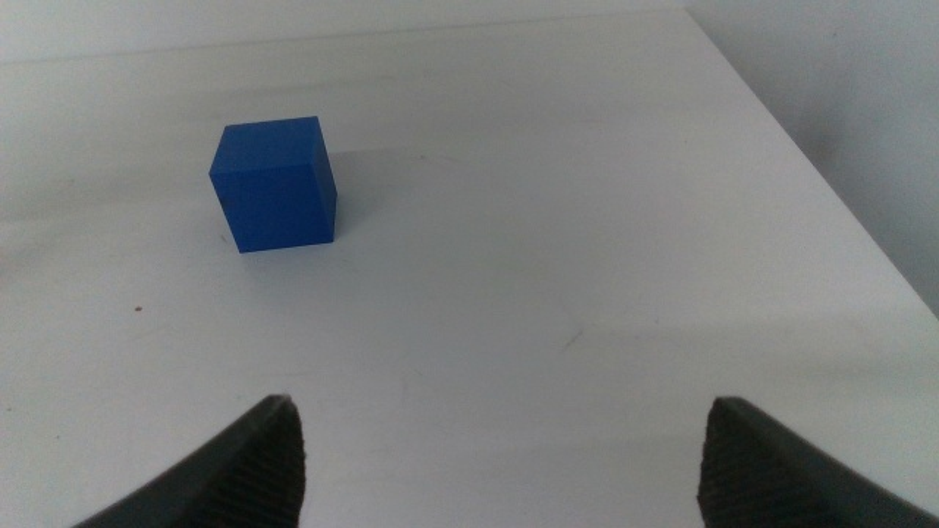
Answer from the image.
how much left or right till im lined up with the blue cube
10.9 centimetres to the left

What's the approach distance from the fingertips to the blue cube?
~23.2 centimetres

